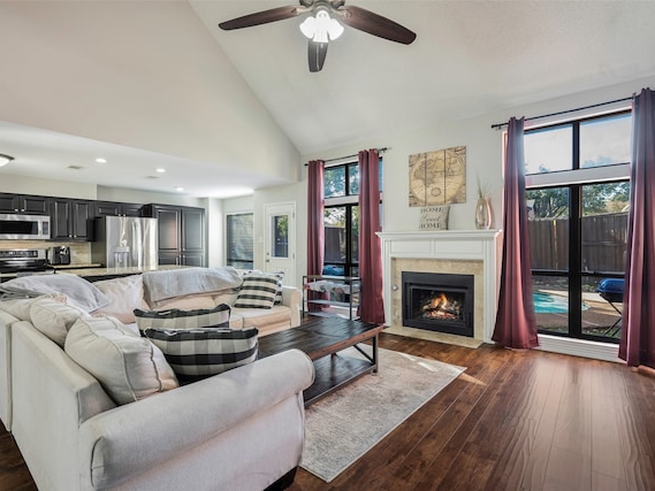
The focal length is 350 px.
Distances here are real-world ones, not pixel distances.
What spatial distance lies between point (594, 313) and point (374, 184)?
9.90 ft

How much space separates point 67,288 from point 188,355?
7.23 ft

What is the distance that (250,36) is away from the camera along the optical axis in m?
4.29

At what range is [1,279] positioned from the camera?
14.7 ft

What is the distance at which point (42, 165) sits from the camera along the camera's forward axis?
4711 millimetres

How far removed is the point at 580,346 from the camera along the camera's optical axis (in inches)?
144

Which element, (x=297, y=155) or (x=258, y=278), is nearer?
(x=258, y=278)

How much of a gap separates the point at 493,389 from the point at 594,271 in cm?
195

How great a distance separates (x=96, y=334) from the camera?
1387 mm

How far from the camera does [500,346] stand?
3.96 m

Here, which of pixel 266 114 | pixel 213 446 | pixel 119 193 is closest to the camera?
pixel 213 446

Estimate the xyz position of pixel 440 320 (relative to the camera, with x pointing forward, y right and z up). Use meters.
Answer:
(4.56, 1.49, -0.98)

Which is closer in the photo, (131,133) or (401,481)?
(401,481)

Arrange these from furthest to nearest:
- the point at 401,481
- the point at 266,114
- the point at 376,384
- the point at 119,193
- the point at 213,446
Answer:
the point at 119,193, the point at 266,114, the point at 376,384, the point at 401,481, the point at 213,446

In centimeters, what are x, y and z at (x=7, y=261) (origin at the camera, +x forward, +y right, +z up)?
(529, -487, -24)

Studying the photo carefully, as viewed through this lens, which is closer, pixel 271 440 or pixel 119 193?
pixel 271 440

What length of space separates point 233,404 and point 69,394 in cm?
54

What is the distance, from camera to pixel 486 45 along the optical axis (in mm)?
3463

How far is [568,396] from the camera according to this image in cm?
269

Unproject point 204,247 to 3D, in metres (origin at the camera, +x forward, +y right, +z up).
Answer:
(7.95, -2.82, -0.05)

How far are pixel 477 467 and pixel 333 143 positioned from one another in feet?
15.6

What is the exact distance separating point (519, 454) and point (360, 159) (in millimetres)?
4085

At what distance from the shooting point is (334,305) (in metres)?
5.12
